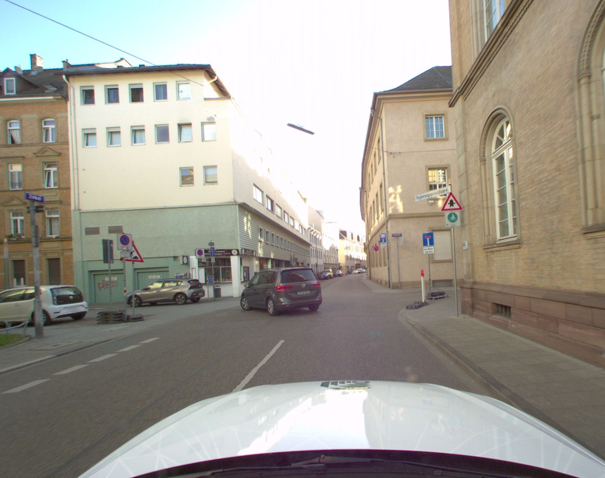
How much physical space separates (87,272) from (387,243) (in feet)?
68.6

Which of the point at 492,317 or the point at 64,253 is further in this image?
the point at 64,253

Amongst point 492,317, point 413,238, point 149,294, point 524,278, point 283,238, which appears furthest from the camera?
point 283,238

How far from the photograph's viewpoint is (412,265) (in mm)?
19502

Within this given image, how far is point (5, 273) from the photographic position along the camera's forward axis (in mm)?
23433

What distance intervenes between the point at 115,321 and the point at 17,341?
3.22 meters

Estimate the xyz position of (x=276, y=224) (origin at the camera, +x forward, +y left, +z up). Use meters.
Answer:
(30.59, 2.32, 1.33)

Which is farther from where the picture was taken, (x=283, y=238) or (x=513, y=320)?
(x=283, y=238)

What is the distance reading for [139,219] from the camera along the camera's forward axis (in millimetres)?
22421

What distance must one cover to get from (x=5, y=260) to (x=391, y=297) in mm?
26344

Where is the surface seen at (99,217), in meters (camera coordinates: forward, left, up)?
(22.79, 13.59, 1.30)

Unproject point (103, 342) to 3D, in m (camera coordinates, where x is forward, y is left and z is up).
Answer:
(8.20, 5.00, -2.65)

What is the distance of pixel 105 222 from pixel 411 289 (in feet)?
69.0

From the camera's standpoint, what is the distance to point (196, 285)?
18.1m

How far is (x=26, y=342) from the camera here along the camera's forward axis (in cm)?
845

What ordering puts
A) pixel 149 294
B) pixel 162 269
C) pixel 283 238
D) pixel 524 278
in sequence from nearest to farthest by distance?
1. pixel 524 278
2. pixel 149 294
3. pixel 162 269
4. pixel 283 238

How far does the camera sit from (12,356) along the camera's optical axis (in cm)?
716

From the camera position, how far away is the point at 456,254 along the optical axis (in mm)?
18907

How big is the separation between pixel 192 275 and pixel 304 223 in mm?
33171

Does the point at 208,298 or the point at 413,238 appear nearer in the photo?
the point at 208,298

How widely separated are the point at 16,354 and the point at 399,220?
1842 cm

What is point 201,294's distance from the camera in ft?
60.2

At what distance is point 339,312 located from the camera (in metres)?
9.92
